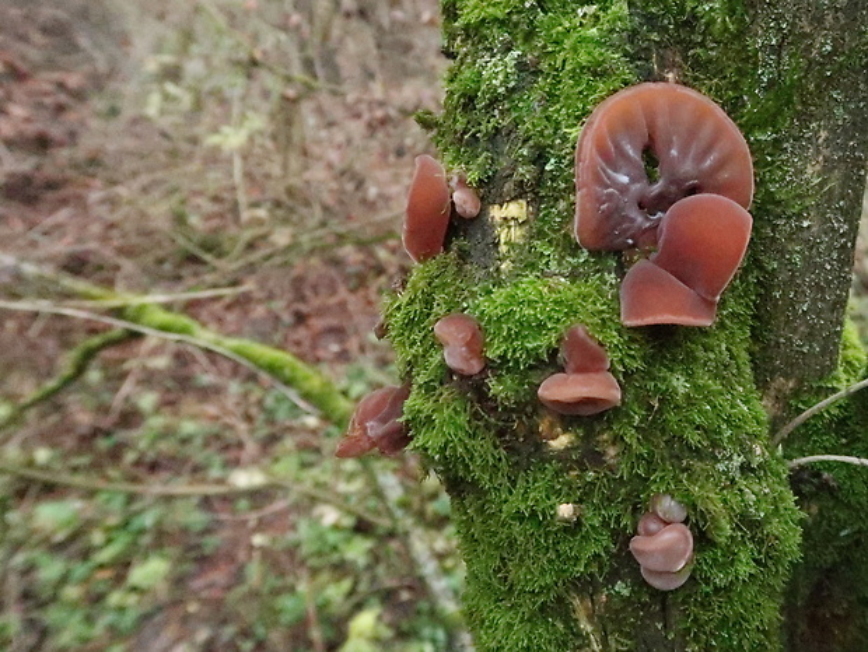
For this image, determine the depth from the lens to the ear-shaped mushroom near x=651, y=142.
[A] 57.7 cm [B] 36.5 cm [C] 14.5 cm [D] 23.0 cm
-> B
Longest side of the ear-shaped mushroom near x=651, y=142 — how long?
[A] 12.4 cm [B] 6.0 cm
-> B
